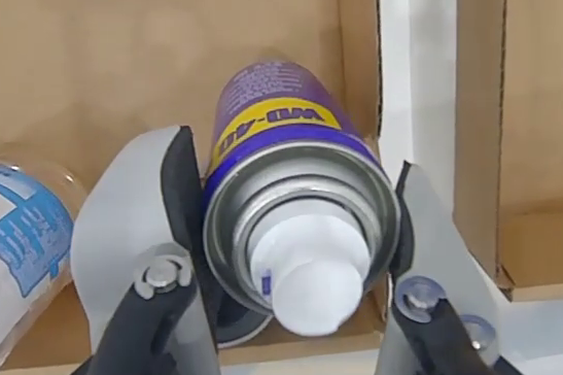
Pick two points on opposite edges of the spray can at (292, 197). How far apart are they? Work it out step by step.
True size: about 4.5 cm
Edge pixels: (205, 185), (399, 213)
Size in pixels = sqrt((399 - 205)^2 + (213 - 185)^2) = 196 px
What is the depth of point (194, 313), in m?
0.093
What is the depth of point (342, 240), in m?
0.101
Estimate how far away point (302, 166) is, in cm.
10.8
